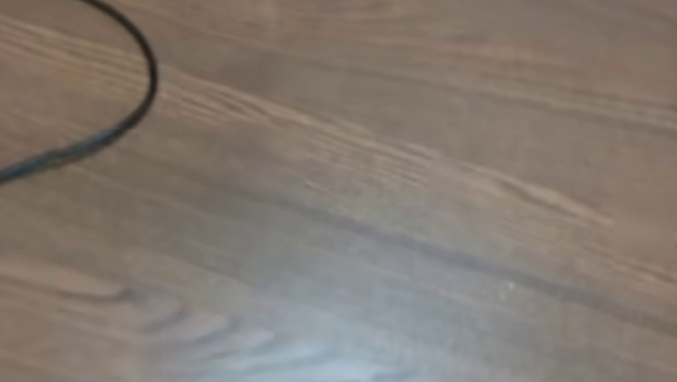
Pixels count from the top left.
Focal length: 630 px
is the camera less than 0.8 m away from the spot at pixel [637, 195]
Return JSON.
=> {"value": true}
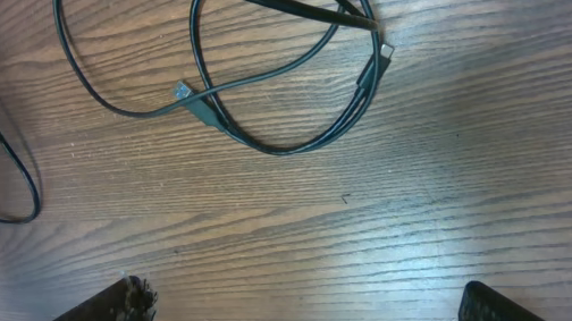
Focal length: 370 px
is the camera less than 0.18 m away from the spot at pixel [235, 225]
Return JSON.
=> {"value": false}
